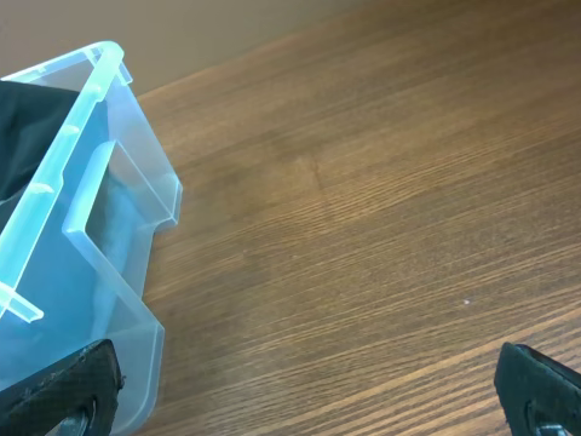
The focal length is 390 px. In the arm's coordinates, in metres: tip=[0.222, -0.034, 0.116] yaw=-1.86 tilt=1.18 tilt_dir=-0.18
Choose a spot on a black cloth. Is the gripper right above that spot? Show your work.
Black cloth: pixel (1, 115)
Going straight down, the gripper lands: below the image
Gap right in the image ≈ -0.214 m
Gap up in the image ≈ 0.182 m
Image right, in the arm's axes = (cos(yaw), sin(yaw)) = (cos(-1.86), sin(-1.86)) = (-0.285, -0.958)
Image up, in the arm's axes = (-sin(yaw), cos(yaw)) = (0.958, -0.285)
Move = gap right * image right + gap up * image up = -0.214 * (-0.285, -0.958) + 0.182 * (0.958, -0.285) = (0.235, 0.153) m
New position = tip + move = (0.222, -0.034) + (0.235, 0.153) = (0.457, 0.119) m
Distance to move = sqrt(0.235^2 + 0.153^2) = 0.280 m
Lined up (within 0.02 m)? 0.280 >= 0.02, so no
